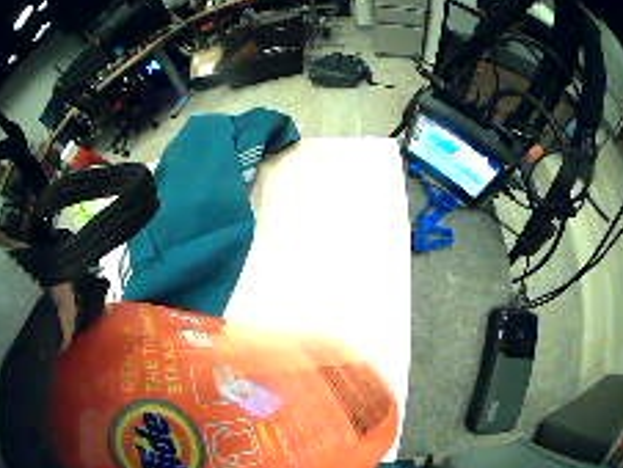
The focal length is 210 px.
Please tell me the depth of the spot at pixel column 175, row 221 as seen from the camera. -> The spot at pixel column 175, row 221 sits about 24.5cm away.
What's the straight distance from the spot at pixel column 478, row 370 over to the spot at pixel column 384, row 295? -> Estimated: 14.9cm.
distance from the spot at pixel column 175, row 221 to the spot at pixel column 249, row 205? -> My estimate is 10.5cm.
